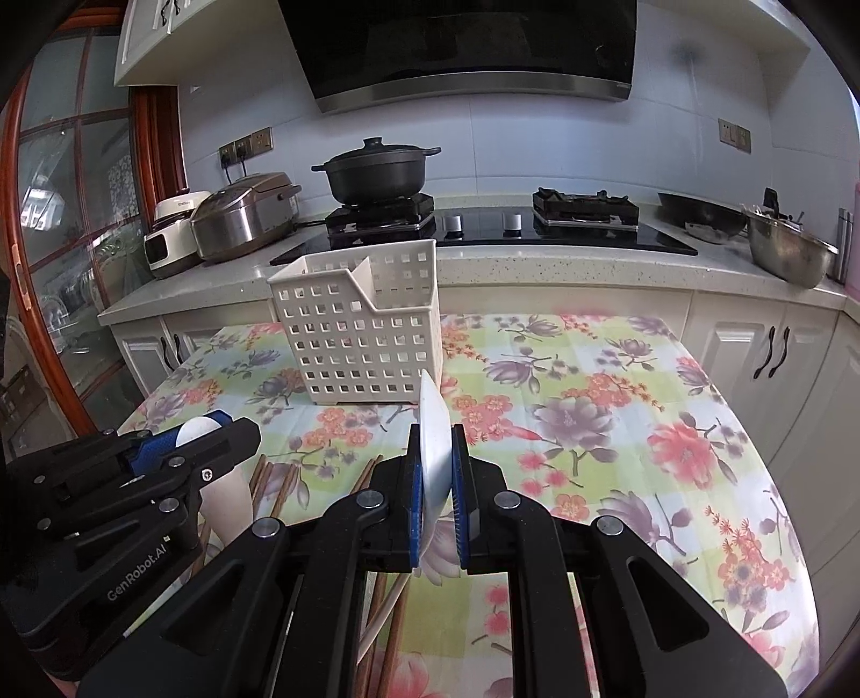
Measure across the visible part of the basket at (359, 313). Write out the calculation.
Actual span ≈ 16.0 cm
Edges: (350, 248), (361, 401)
Span in pixels = √((361 - 350)² + (401 - 248)²) = 153 px
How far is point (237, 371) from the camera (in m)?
0.429
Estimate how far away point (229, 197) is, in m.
0.656
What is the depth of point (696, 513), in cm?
17.4
